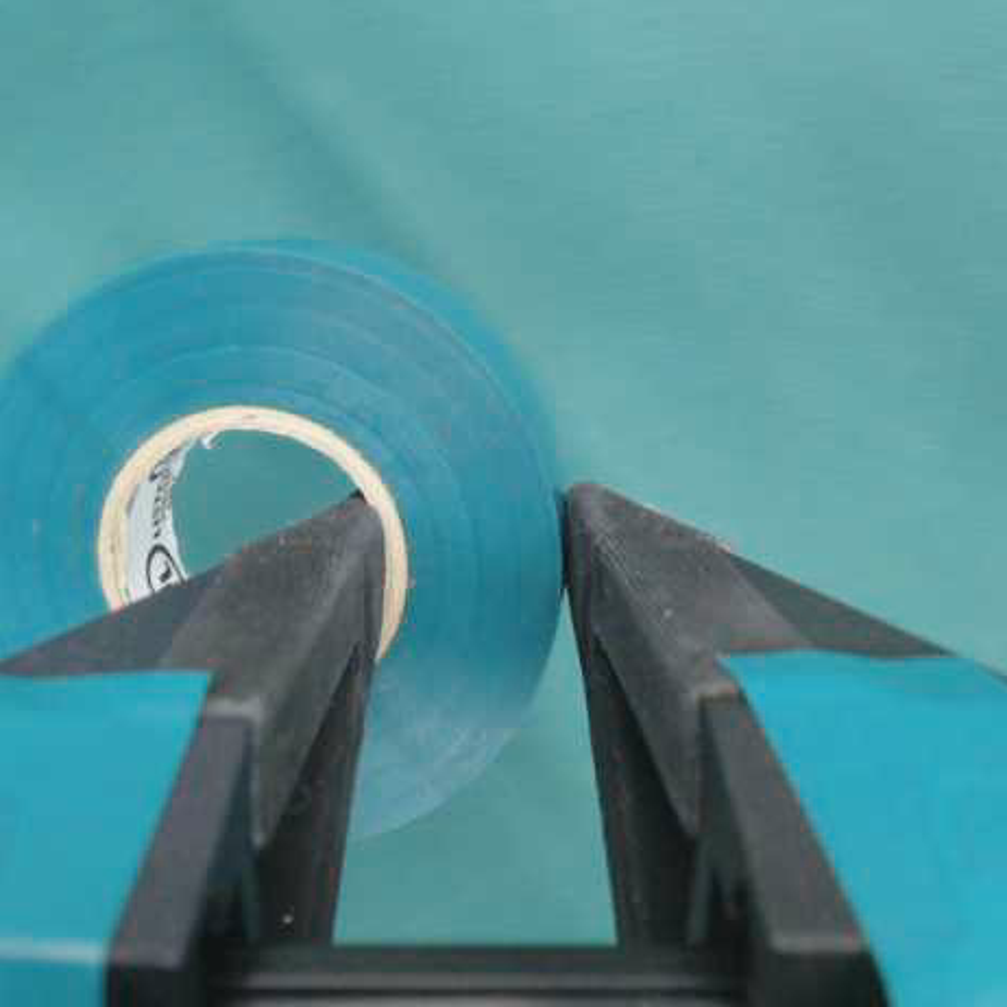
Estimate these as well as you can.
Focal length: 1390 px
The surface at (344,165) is 0 inches above the table.
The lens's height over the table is 8 inches.
